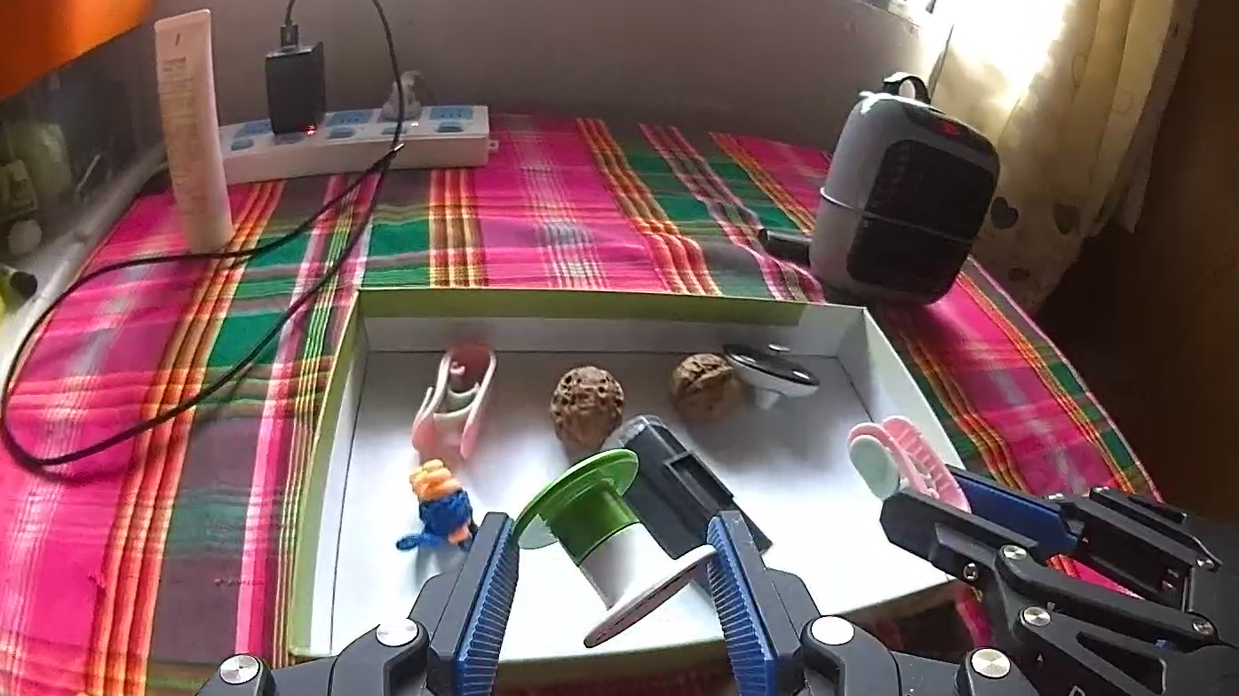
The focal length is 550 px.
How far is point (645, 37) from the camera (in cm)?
48.0
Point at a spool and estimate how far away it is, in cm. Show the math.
Position in the image: (579, 510)
Opposite edges: (560, 476), (656, 607)
Apparent size = √((656 − 560)² + (607 − 476)²) = 162 px
Actual size ≈ 3.2 cm
Distance = focal length × actual size ÷ apparent size = 550 × 3.2 ÷ 162 = 10.9 cm
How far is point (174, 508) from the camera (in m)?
0.157
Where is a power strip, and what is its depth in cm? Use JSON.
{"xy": [446, 133], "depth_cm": 35.2}
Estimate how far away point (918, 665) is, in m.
0.070
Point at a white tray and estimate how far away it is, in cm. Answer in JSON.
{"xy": [782, 458], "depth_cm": 22.6}
